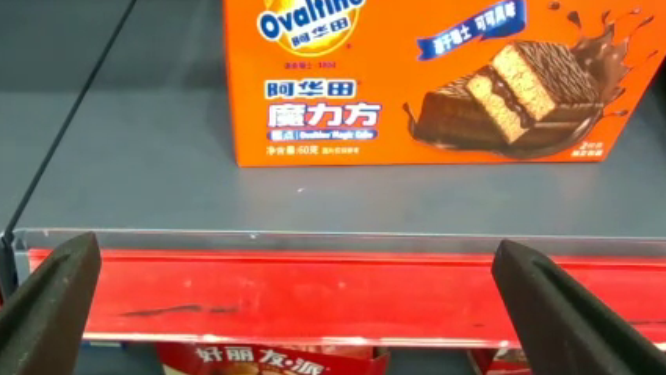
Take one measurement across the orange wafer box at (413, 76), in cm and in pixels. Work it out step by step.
Real size ≈ 17.6 cm
Edge pixels: (228, 76), (652, 76)
Size in the image = 652 − 228 = 424 px
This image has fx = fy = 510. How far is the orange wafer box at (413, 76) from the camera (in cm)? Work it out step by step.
Depth = focal length × real size / size in the image = 510 × 17.6 / 424 = 21.2 cm
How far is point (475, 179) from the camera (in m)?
0.240
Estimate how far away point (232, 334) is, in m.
0.220
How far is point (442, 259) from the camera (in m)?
0.211
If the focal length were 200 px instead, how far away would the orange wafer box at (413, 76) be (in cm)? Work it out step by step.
Depth = focal length × real size / size in the image = 200 × 17.6 / 424 = 8.3 cm
